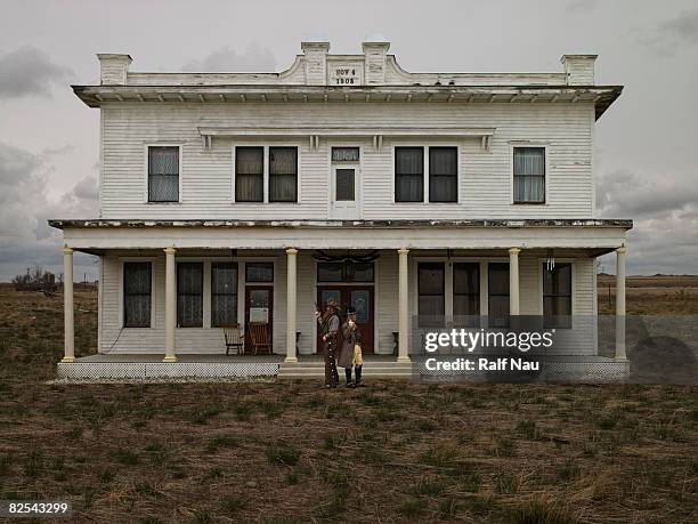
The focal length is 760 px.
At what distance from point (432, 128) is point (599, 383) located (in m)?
8.05

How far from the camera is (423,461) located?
10.1 metres

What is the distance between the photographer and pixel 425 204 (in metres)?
21.1

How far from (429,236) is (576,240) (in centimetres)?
367

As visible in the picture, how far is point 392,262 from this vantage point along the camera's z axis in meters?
21.5

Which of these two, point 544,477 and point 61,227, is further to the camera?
point 61,227

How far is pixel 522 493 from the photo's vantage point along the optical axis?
8.52m

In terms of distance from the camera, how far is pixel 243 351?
2141 cm

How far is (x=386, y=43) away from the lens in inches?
839

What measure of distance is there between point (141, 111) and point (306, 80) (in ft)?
15.3

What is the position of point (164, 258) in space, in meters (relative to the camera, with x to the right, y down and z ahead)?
(-5.18, -0.10, 21.52)

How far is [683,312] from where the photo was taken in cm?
5506

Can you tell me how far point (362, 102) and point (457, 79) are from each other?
2.75m

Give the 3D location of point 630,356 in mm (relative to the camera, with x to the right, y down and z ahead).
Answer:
(10000, 3367, 27203)

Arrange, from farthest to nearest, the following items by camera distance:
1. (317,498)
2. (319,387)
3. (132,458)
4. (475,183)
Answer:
(475,183) > (319,387) > (132,458) > (317,498)

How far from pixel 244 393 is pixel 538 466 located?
817cm

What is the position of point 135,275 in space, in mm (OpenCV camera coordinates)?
(-6034, 386, 21578)

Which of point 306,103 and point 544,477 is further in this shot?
point 306,103

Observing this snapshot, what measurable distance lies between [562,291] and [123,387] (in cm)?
1214

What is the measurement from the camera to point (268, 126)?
2119 cm

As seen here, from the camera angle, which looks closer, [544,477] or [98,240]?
[544,477]

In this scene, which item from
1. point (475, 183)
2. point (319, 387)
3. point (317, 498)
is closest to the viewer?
point (317, 498)

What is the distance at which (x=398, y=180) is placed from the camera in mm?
21266
